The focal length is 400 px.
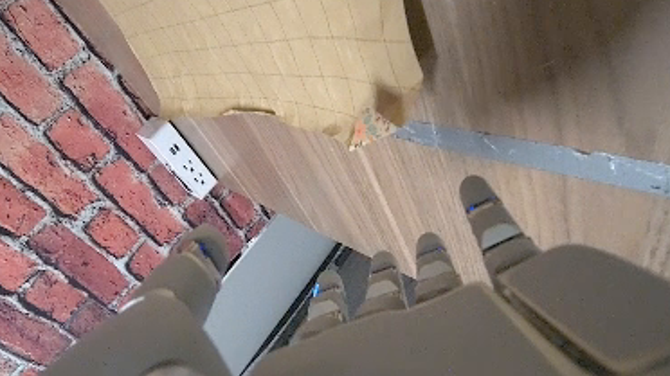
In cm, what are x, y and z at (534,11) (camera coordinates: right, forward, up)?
(7.7, 16.9, 6.3)

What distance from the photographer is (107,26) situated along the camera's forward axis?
1.732 ft

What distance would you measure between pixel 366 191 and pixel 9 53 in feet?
1.822

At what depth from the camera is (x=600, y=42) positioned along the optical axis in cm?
16.1

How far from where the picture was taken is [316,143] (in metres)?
0.374

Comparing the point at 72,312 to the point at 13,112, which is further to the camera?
the point at 72,312

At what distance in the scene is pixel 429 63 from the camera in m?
0.221

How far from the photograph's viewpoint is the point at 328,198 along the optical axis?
17.73 inches

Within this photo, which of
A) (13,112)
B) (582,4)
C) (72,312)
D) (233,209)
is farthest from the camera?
(233,209)

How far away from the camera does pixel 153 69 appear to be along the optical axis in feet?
1.566

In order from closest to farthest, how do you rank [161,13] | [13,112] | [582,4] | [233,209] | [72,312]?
[582,4] → [161,13] → [13,112] → [72,312] → [233,209]

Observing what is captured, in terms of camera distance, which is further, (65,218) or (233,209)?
(233,209)

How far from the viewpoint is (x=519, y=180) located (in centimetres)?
23.9

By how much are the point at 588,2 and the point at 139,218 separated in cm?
74.6

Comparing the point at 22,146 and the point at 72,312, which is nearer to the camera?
the point at 22,146

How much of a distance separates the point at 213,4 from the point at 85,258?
0.556m

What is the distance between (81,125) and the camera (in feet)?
2.089

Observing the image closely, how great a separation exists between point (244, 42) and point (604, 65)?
249 mm

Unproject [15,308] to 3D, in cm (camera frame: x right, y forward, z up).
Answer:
(-52.6, 61.4, -18.3)

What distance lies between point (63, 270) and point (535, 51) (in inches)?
29.64

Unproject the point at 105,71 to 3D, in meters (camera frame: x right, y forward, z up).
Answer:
(-0.377, 0.648, 0.174)

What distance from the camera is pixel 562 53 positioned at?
17.2 centimetres

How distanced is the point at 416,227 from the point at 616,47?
21.9 centimetres
